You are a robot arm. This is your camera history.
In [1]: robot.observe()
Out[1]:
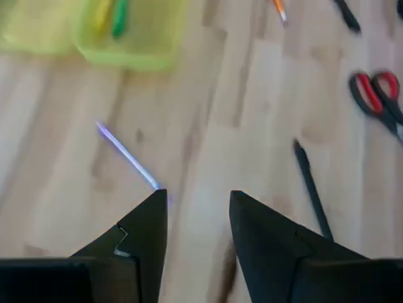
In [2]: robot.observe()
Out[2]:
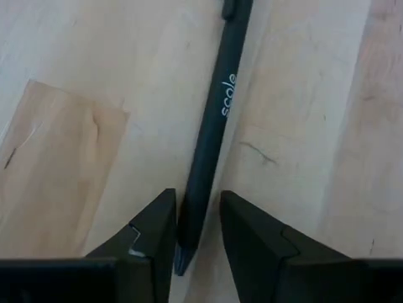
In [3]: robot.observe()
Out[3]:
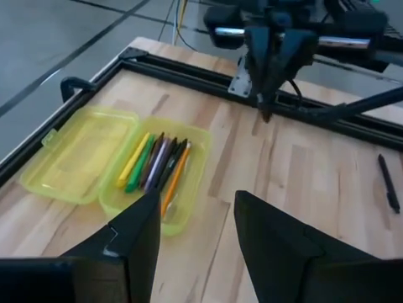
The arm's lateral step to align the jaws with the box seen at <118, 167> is 10.8 cm left.
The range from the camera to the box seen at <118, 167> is 48.1 cm.
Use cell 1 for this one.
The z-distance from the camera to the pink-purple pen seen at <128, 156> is 34.9 cm.
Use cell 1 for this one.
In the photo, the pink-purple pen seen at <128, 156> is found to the left of the gripper.
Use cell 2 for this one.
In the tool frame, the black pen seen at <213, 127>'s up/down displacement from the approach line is 3.1 cm up.
